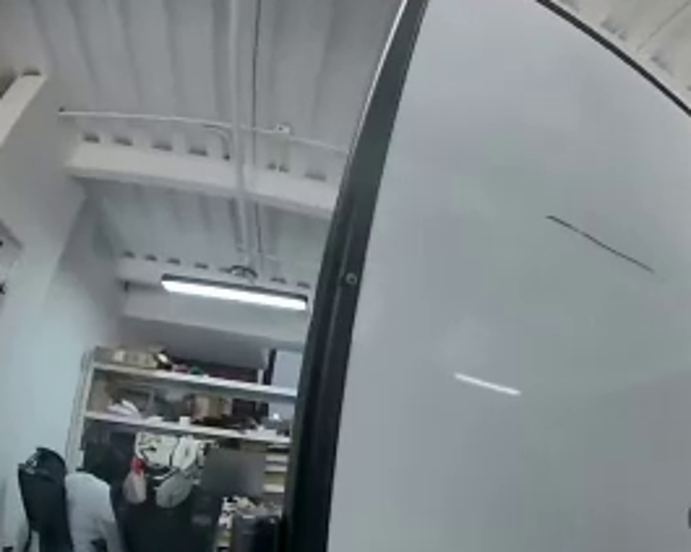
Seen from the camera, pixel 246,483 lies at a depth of 327 centimetres.
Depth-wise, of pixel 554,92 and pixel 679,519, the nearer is pixel 679,519.
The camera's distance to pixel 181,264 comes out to 461 centimetres.
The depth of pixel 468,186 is 29 centimetres.
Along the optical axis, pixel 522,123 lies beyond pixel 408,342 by 12 centimetres.
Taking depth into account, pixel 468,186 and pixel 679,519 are 33 centimetres apart.
